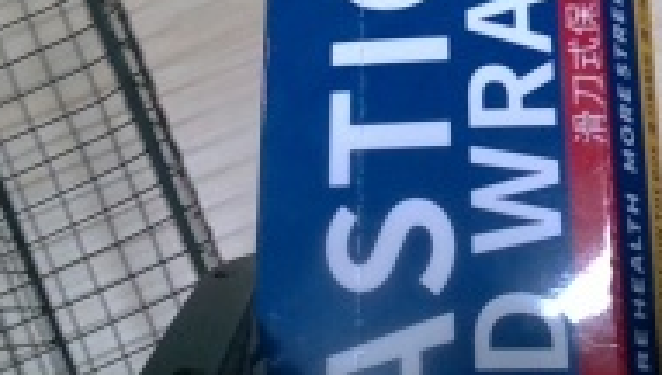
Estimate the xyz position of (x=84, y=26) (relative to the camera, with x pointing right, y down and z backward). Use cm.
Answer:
(-10.1, -6.6, -32.6)

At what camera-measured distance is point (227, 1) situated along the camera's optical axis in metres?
0.327

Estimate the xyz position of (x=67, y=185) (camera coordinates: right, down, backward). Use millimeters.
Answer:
(-107, 0, -315)

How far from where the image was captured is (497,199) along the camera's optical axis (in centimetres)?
8.5

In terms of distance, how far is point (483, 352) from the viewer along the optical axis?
0.079m

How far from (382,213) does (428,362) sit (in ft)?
0.058

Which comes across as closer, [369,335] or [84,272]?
[369,335]

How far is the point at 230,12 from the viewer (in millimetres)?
326

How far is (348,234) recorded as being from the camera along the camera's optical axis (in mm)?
86

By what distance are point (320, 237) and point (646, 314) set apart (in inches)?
1.46

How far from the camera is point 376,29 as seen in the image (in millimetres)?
93

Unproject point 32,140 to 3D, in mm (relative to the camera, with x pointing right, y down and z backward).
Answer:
(-121, -18, -319)

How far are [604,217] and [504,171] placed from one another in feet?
0.040

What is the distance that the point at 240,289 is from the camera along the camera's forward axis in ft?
0.298

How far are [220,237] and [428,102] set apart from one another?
0.230 meters

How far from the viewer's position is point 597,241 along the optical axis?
8.1 centimetres

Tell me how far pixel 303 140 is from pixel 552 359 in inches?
1.50

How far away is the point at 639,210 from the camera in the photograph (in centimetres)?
8.2

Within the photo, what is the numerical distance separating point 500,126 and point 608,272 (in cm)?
2.1

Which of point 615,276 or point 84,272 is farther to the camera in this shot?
point 84,272
